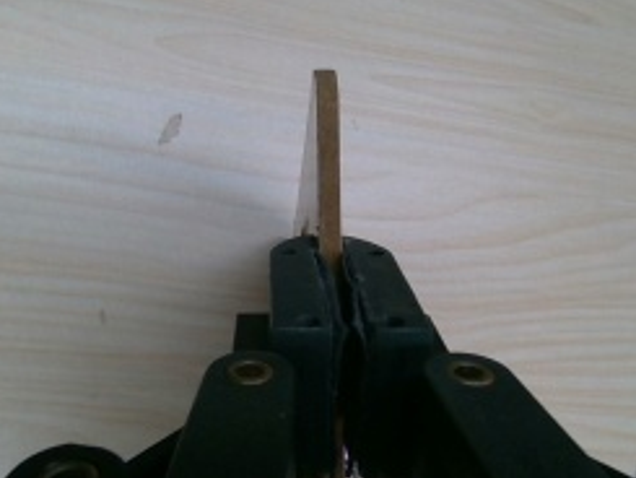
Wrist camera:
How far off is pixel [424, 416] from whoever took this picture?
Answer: 8 cm
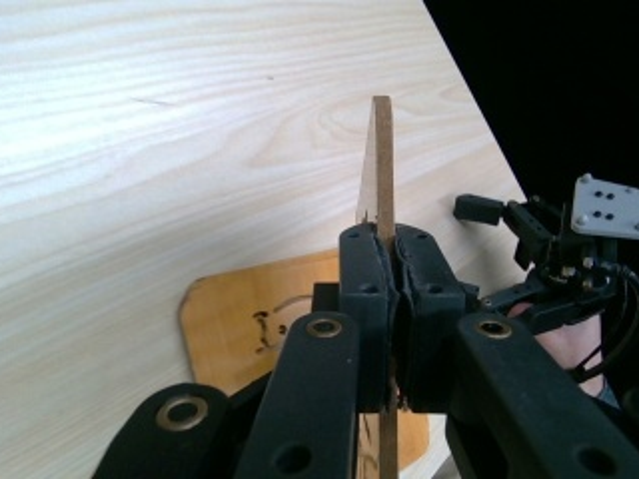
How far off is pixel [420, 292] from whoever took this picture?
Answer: 8 cm
